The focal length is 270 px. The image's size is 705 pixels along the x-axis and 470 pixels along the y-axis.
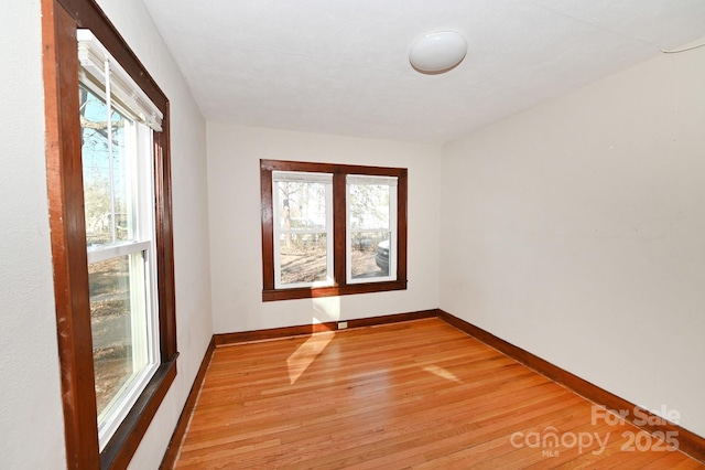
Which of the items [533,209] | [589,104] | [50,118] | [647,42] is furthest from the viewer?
[533,209]

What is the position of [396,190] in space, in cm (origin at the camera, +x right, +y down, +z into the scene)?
(59, -60, 368)

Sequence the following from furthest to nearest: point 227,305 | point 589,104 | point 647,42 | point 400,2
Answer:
point 227,305 → point 589,104 → point 647,42 → point 400,2

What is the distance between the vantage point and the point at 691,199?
162cm

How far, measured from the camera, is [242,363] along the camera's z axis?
2643 mm

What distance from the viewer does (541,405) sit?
206 cm

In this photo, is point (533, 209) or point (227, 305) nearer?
point (533, 209)

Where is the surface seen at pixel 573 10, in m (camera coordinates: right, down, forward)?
(1.11, -1.13, 1.38)

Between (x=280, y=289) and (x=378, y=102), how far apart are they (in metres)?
2.25

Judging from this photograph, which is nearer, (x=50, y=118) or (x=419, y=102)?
(x=50, y=118)

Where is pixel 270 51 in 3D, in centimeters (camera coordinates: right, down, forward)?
(-51, -114, 170)

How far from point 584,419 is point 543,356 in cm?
59

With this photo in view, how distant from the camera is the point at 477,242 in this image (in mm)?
3195

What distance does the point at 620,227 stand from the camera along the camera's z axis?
6.36ft

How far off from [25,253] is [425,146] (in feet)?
12.3

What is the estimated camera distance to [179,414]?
1721 millimetres

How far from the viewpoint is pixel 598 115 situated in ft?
6.71

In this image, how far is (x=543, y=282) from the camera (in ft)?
8.07

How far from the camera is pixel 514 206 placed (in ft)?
8.89

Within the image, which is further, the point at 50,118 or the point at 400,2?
the point at 400,2

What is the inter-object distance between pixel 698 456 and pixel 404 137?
11.1 feet

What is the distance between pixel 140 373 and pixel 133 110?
1.27 metres

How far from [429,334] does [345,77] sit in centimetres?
286
